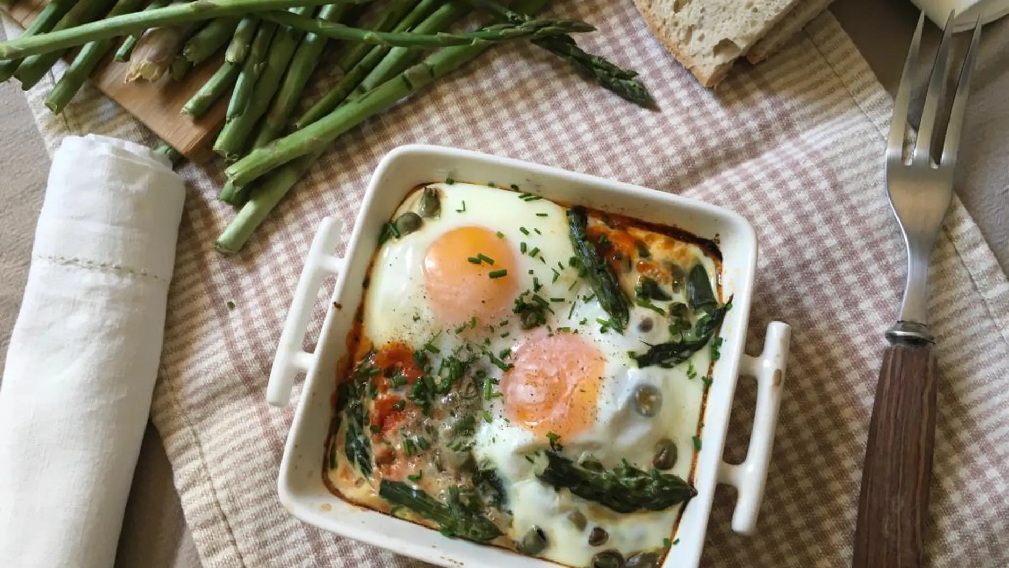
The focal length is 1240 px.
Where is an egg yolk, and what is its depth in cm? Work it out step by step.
Position in the image: (554, 384)
Endpoints: (528, 429), (581, 336)
Size in the image = √((581 − 528)² + (429 − 336)²) = 107 px
Physical size ≈ 3.7 cm
Depth = focal length × physical size ÷ size in the image = 1240 × 3.7 ÷ 107 = 42.9 cm
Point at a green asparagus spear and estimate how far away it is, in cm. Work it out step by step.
Position in the image: (432, 40)
Endpoints: (0, 48), (593, 27)
Size in the image = √((593 − 0)² + (48 − 27)²) = 593 px
Physical size ≈ 23.0 cm
Depth = focal length × physical size ÷ size in the image = 1240 × 23.0 ÷ 593 = 48.1 cm
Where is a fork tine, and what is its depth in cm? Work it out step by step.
Position in the image: (934, 95)
Endpoints: (918, 161), (950, 10)
Size in the image = √((950 − 918)² + (161 − 10)²) = 154 px
Physical size ≈ 5.8 cm
Depth = focal length × physical size ÷ size in the image = 1240 × 5.8 ÷ 154 = 46.7 cm
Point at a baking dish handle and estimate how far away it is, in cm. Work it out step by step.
Position in the image: (761, 429)
Endpoints: (738, 532), (779, 322)
Size in the image = √((779 − 738)² + (532 − 322)²) = 214 px
Physical size ≈ 7.1 cm
Depth = focal length × physical size ÷ size in the image = 1240 × 7.1 ÷ 214 = 41.1 cm
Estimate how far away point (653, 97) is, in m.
0.491
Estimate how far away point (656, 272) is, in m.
0.438
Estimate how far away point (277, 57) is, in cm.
48.6
